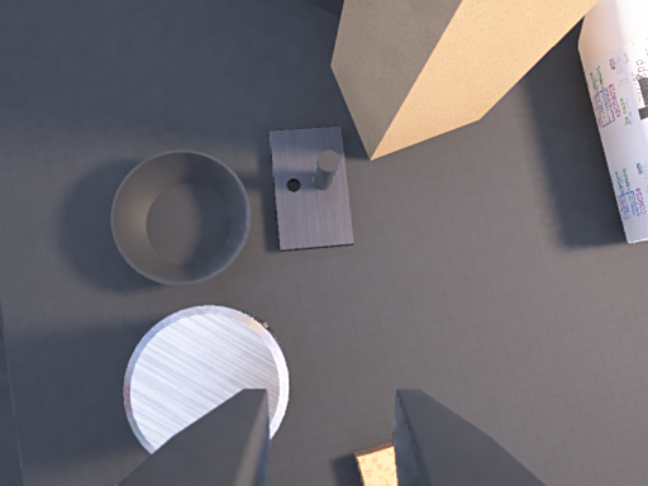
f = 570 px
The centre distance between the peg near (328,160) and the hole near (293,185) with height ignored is 19 mm.
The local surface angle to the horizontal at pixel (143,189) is 60 degrees.
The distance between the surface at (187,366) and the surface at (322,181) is 147 mm.
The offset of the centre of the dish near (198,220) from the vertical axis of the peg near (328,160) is 92 mm.
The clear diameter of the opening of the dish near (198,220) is 80 mm.
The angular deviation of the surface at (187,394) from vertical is 90 degrees.
